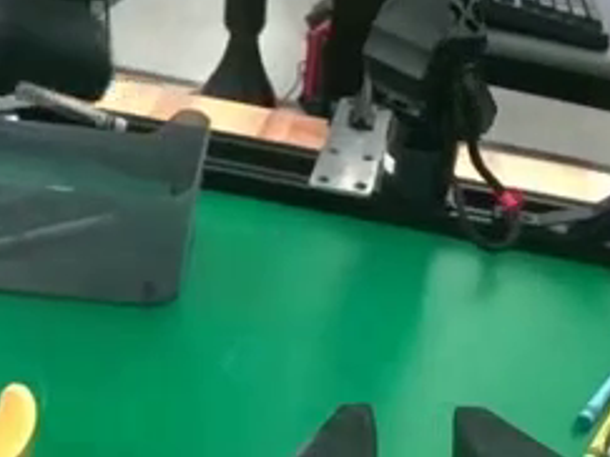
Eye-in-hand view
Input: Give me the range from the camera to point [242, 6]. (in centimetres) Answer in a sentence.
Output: It's about 282.3 cm away.
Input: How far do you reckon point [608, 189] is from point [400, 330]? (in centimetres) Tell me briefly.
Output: Just about 31.1 cm.
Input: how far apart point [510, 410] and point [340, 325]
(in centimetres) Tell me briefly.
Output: Estimated: 12.2 cm.
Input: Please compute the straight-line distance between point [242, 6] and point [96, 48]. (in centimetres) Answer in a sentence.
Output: It's about 253.0 cm.
